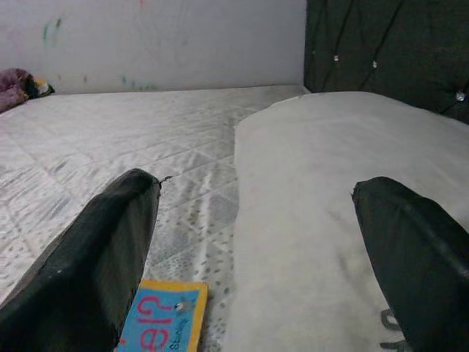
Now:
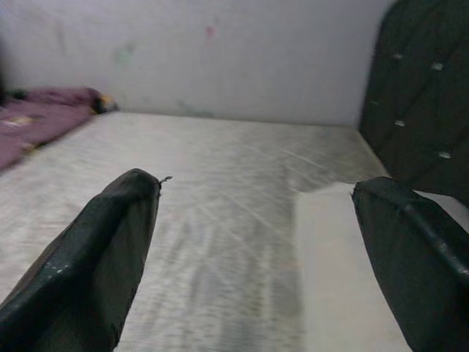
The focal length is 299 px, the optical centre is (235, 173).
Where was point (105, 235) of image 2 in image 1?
on the gripper
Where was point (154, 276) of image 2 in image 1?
[80, 208]
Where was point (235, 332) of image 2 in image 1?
[168, 239]
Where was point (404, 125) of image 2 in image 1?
[338, 57]
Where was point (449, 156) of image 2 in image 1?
[376, 65]
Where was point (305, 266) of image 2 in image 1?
[240, 169]
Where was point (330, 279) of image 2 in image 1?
[258, 159]
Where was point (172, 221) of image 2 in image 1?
[106, 165]
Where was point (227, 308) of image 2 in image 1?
[160, 222]
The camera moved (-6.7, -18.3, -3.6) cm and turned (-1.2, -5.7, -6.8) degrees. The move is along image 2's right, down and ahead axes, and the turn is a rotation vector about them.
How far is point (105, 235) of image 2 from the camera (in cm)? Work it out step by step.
In image 1: it moves with the camera, so can't triangulate
Estimated depth ≈ 6.3 cm
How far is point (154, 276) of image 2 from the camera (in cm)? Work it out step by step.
In image 1: (80, 208)
Lens distortion: small
Without the rotation = (80, 208) rotated by (1.2, 5.7, 6.8) degrees = (114, 184)
Parallax in y = 184 - 276 = -92 px
Pixels from centre = 184 - 173 = 11 px
Depth = (focal length * move down - pixels from centre * move ahead) / parallax = (299 * (-18.3) - 11 * (-3.6)) / (-92) = (-5471.7 - (-39.6)) / (-92) = -5432.1 / (-92) = 59.0 cm
